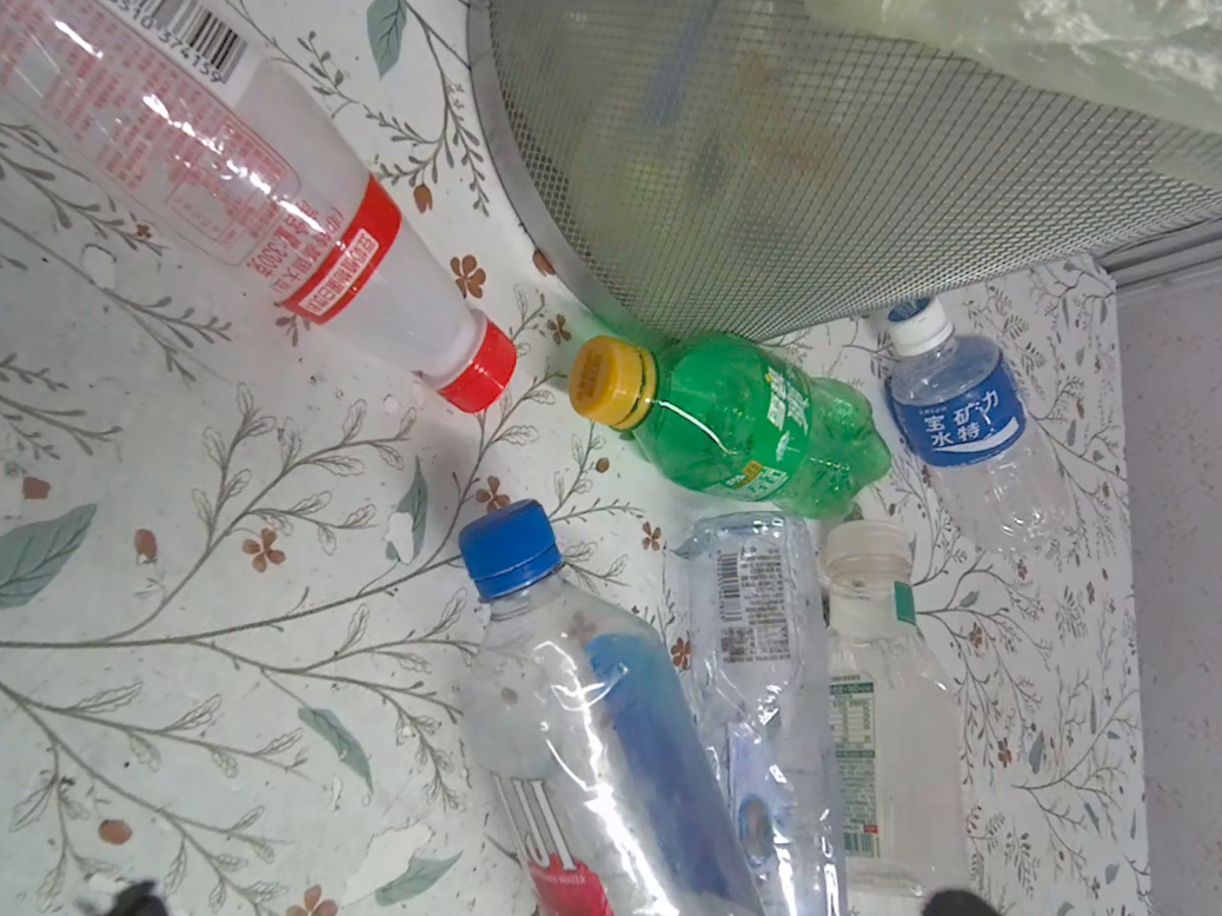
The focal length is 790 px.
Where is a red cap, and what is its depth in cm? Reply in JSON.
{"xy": [472, 391], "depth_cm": 26.7}
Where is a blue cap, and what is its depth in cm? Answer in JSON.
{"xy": [511, 553], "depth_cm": 24.7}
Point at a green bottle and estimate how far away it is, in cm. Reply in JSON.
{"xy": [746, 430], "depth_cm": 31.0}
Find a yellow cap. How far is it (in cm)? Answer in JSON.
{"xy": [613, 382], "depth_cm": 28.9}
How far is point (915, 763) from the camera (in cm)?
34.7
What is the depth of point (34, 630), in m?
0.20
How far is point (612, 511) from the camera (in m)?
0.33
